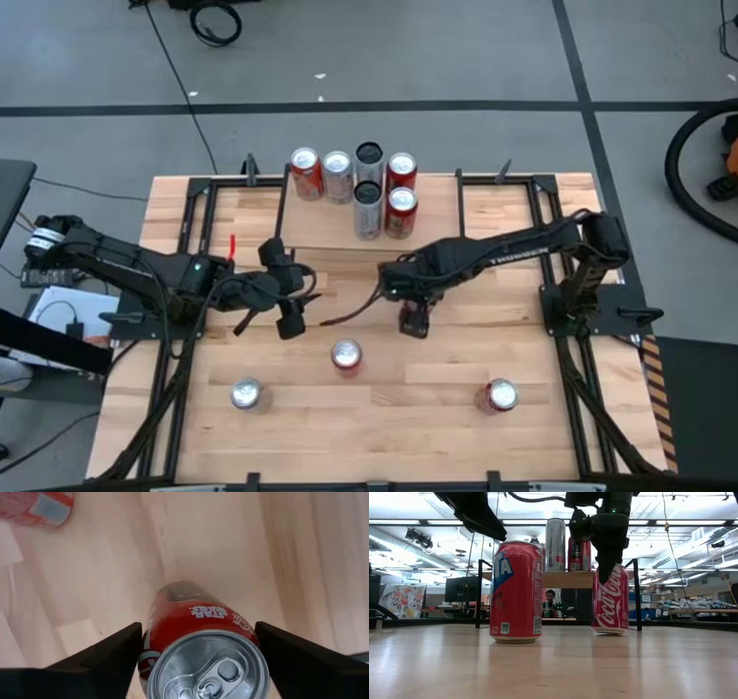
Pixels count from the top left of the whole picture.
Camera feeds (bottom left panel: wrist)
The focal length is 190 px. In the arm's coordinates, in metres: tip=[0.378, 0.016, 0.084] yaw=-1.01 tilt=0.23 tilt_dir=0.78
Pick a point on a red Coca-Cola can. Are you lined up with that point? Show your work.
Red Coca-Cola can: pixel (201, 659)
Spot straight below the gripper: (201, 628)
Gap right in the image ≈ -0.001 m
Gap up in the image ≈ -0.003 m
Image right, in the arm's axes = (cos(yaw), sin(yaw)) = (cos(-1.01), sin(-1.01)) = (0.532, -0.847)
Image up, in the arm's axes = (-sin(yaw), cos(yaw)) = (0.847, 0.532)
Move = gap right × image right + gap up × image up = -0.001 × (0.532, -0.847) + (-0.003) × (0.847, 0.532) = (-0.003, -0.001) m
New position = tip + move = (0.378, 0.016) + (-0.003, -0.001) = (0.375, 0.015) m
Length of the move = √((-0.003)² + (-0.001)²) = 0.003 m
Lined up (within 0.02 m)? 0.003 < 0.02, so yes
